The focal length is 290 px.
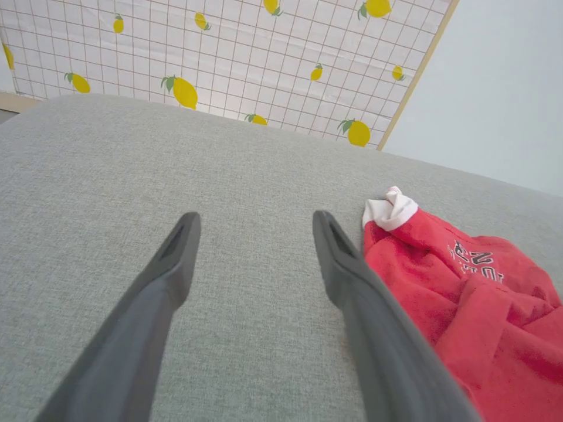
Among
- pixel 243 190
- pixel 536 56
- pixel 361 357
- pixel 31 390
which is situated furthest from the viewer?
pixel 536 56

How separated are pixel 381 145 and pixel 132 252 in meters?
0.96

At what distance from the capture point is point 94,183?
23.5 centimetres

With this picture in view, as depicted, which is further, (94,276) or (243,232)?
(243,232)

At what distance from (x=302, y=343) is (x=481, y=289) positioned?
0.12 m

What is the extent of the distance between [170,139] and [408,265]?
0.27 metres

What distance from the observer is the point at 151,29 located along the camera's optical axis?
741 millimetres

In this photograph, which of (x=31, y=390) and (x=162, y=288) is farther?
(x=31, y=390)

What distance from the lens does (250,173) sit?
0.30m

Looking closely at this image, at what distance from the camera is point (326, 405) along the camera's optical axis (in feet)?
0.55

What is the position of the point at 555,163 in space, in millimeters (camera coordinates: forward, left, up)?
(1320, -1178, 204)

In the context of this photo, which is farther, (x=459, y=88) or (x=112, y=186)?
(x=459, y=88)

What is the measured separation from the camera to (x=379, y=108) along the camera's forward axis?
3.060 feet

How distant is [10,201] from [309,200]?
0.26 meters

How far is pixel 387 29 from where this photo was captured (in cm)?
79.3

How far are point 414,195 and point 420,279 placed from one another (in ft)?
0.58

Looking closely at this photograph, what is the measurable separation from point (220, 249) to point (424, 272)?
0.493ft

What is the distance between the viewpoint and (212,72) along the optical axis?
829mm

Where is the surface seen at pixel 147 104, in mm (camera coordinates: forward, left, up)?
(407, 203, 163)

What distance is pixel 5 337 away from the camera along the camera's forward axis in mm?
137

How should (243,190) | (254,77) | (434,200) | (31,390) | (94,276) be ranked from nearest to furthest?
(31,390) < (94,276) < (243,190) < (434,200) < (254,77)

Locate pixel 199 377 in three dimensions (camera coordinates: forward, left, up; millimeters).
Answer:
(155, 45, -92)

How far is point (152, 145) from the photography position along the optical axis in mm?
302
